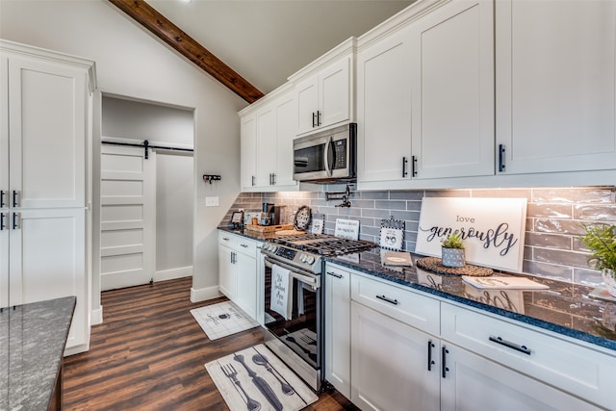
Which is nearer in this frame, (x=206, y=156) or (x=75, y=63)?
(x=75, y=63)

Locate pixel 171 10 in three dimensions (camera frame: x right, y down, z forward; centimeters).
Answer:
(-145, -208, 295)

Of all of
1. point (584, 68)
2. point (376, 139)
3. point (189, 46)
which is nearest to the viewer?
point (584, 68)

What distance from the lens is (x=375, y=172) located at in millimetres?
1939

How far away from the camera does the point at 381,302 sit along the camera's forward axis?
1524 mm

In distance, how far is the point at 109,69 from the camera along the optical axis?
2.95 m

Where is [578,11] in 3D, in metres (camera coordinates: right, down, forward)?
(1.08, -0.78, 1.10)

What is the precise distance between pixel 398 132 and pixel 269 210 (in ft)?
6.60

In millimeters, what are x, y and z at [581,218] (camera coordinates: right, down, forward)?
(1309, 64, 1321)

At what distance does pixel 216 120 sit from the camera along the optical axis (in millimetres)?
3631

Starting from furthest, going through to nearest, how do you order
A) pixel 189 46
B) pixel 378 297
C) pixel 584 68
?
1. pixel 189 46
2. pixel 378 297
3. pixel 584 68

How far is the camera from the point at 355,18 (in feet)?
7.84

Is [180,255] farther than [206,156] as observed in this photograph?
Yes

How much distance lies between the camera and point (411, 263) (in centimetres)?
169

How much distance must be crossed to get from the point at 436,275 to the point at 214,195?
2.93 metres

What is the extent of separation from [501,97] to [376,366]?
5.05 feet

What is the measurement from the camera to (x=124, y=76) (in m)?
3.04

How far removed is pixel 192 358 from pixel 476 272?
7.39 ft

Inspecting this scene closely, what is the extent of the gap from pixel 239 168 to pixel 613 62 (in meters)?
3.48

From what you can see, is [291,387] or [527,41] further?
[291,387]

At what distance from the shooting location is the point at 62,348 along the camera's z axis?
0.90 meters

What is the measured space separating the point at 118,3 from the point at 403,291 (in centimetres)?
387

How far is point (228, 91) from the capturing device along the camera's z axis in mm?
3703
